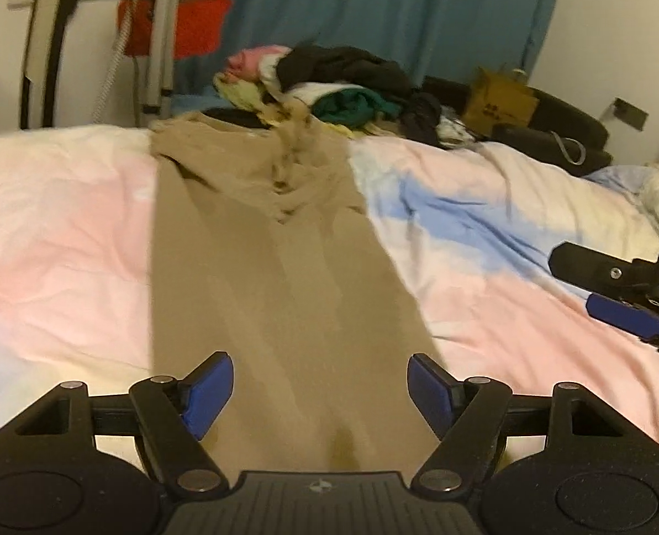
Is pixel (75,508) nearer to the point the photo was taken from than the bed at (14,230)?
yes
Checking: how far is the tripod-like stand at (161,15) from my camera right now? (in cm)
83.2
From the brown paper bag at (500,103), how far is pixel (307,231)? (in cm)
145.5
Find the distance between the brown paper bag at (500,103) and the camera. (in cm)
148.7
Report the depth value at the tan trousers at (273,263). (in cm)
34.0
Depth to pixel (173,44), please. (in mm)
1013
